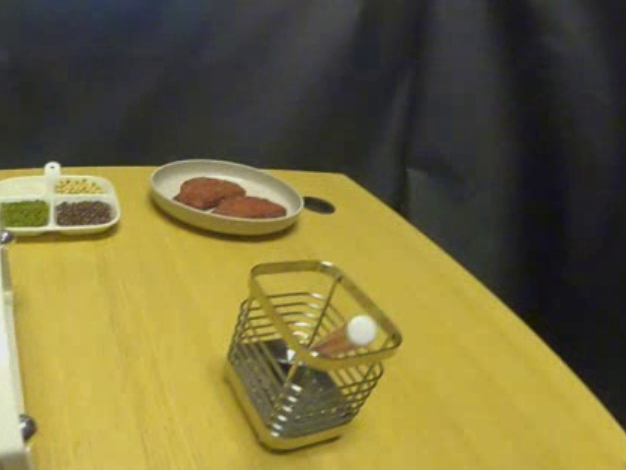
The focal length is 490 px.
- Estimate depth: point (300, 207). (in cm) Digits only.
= 59.7
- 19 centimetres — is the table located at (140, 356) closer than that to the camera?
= nope
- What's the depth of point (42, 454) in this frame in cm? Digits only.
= 22.5
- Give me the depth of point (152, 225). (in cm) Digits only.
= 54.3
